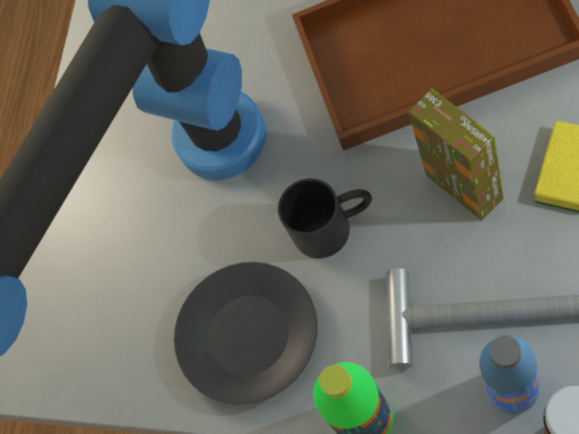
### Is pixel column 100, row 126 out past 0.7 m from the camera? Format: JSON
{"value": true}

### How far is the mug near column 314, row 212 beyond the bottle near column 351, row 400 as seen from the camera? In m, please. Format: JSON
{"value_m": 0.25}

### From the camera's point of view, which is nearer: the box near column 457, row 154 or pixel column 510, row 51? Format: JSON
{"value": "box near column 457, row 154"}

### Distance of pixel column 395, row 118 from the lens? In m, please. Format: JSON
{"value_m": 1.37}

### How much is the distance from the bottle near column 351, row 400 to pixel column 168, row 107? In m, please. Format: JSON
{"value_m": 0.40}

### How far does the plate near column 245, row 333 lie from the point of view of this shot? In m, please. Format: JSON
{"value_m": 1.34}

